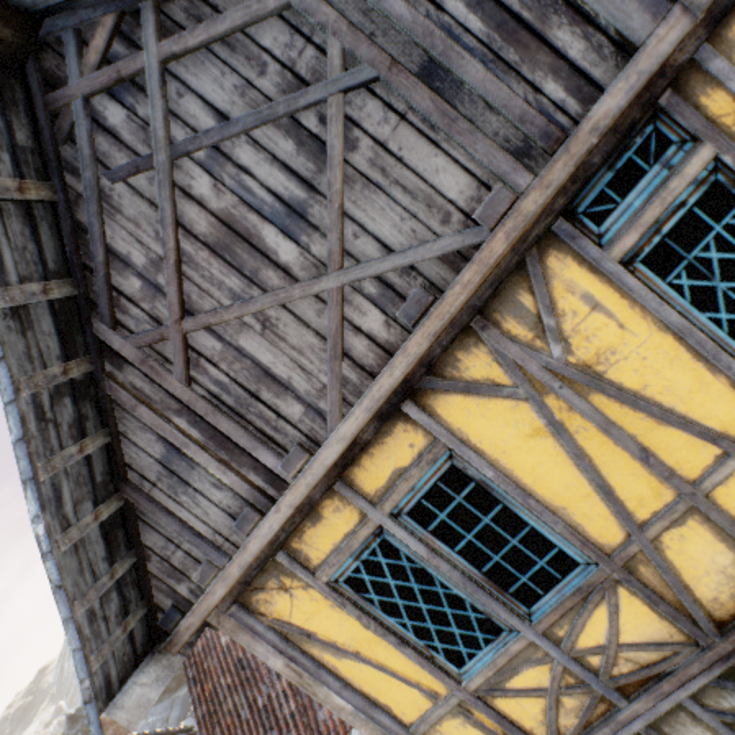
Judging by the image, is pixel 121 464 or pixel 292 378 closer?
pixel 292 378

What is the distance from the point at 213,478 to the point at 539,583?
94.3 inches

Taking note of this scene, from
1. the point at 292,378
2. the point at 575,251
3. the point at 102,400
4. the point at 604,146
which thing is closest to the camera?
the point at 604,146

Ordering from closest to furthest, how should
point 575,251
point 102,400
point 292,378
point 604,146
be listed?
point 604,146, point 575,251, point 292,378, point 102,400

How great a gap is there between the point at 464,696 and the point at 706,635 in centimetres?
181

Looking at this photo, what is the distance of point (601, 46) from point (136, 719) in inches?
193

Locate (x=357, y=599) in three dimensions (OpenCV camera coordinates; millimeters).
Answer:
(-66, 1780, 3963)

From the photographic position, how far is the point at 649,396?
10.2 ft

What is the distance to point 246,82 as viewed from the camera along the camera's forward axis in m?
2.92

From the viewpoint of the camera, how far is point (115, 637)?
3677mm

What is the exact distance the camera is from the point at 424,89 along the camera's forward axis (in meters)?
2.70

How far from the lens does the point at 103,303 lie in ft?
11.2

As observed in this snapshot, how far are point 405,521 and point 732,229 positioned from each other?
8.87ft

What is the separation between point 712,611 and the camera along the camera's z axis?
3.39 m

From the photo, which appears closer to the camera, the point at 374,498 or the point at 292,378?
the point at 292,378

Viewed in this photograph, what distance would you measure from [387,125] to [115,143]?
1599 millimetres

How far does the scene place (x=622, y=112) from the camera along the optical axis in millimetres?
2518

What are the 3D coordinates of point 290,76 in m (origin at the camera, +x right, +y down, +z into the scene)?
(-0.40, -1.54, 2.86)

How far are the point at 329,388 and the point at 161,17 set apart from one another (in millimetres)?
2207

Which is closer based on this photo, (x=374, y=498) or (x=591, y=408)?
(x=591, y=408)

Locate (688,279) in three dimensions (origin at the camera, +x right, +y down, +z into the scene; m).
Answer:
(1.84, -0.50, 2.91)

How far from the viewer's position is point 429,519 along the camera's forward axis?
3656 millimetres

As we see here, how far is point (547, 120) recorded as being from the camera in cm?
262
